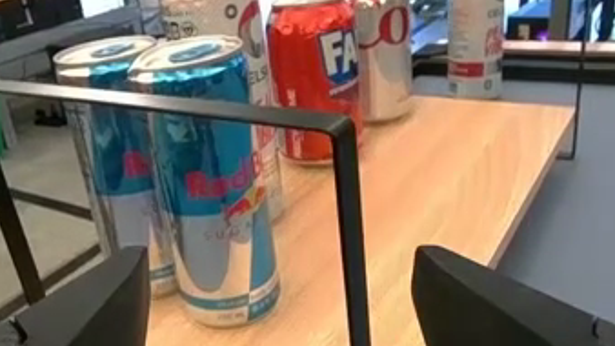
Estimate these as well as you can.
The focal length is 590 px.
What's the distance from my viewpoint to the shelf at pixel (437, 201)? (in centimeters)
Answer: 40.6
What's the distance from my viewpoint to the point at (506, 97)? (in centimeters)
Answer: 74.1
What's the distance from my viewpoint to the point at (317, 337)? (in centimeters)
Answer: 28.7
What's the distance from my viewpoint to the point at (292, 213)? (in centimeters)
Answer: 41.0
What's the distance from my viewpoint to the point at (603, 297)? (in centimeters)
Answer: 37.1
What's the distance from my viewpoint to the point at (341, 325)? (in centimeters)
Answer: 29.5
